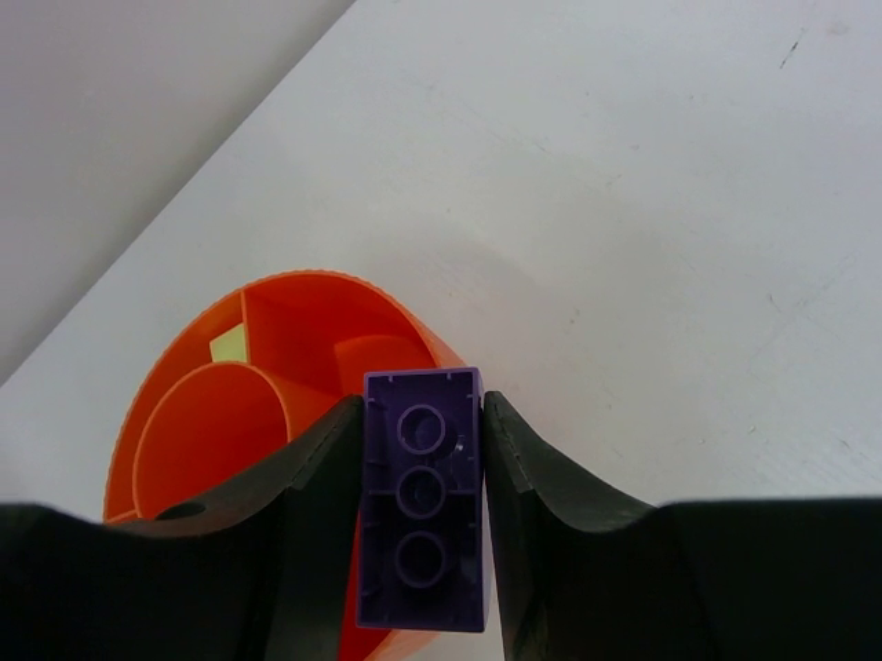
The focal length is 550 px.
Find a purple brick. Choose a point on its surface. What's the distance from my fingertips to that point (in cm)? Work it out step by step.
Where the fingertips would meet: at (424, 405), depth ≈ 14.9 cm
Purple brick: at (423, 572), depth ≈ 13.2 cm
Forward = object depth - fingertip depth = 13.2 - 14.9 = -1.7 cm
Right of the fingertips ≈ 0.0 cm
Down from the fingertips ≈ 3.8 cm
Total distance = √(forward² + right² + down²) = √((-1.7)² + 0.0² + 3.8²) = 4.2 cm
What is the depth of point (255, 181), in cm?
38.3
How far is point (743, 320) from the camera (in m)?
0.233
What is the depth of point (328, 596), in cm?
9.8
